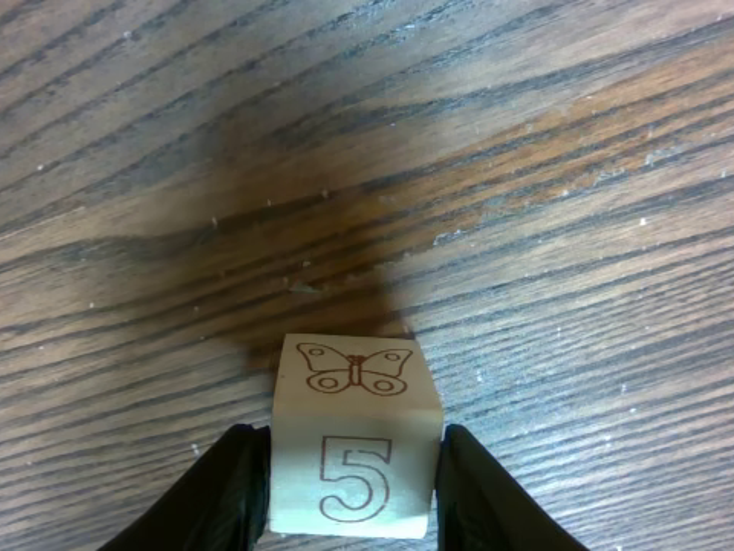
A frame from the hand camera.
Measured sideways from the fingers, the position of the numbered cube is 0.005 m to the right.
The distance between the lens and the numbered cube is 0.087 m.
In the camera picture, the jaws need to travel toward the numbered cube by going up.
